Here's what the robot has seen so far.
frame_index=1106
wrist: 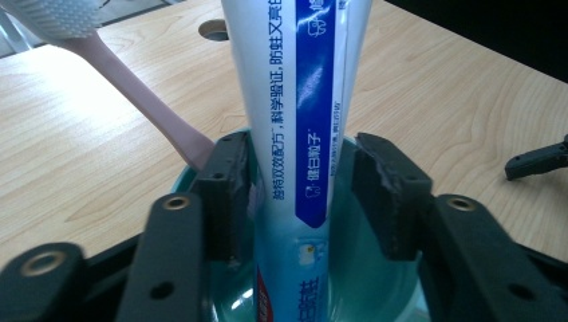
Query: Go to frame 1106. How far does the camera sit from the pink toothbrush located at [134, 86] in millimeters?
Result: The camera is 87mm from the pink toothbrush located at [134, 86].
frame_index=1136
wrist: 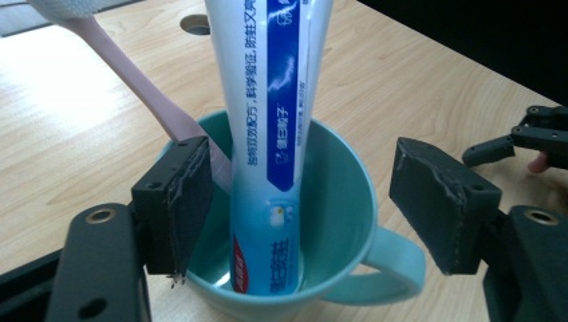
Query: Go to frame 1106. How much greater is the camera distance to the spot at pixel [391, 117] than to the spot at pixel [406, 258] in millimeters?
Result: 202mm farther.
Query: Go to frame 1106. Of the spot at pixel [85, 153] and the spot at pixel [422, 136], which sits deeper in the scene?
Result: That's the spot at pixel [422, 136].
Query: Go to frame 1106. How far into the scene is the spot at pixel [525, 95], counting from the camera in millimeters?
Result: I'd say 324mm.
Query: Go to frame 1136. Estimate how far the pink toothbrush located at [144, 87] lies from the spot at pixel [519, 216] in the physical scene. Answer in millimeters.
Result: Approximately 113mm.
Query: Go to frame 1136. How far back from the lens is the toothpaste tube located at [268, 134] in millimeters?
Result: 103mm, roughly.
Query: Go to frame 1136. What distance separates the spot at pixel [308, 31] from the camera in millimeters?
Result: The depth is 95mm.
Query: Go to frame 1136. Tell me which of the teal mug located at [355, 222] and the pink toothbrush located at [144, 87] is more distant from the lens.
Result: The teal mug is more distant.
